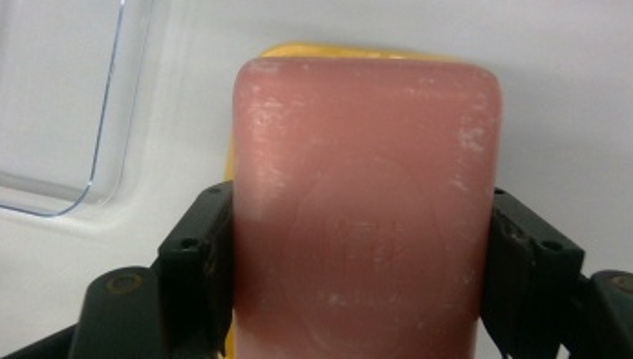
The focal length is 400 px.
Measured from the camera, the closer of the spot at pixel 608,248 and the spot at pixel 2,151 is the spot at pixel 608,248.
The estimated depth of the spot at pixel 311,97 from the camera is 6.7 cm.
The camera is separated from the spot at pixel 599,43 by 16.9 cm.
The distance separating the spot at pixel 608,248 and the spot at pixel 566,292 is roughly 12.7 cm.
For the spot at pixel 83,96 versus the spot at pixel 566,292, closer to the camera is the spot at pixel 566,292.
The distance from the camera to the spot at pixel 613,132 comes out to 16.7 cm.
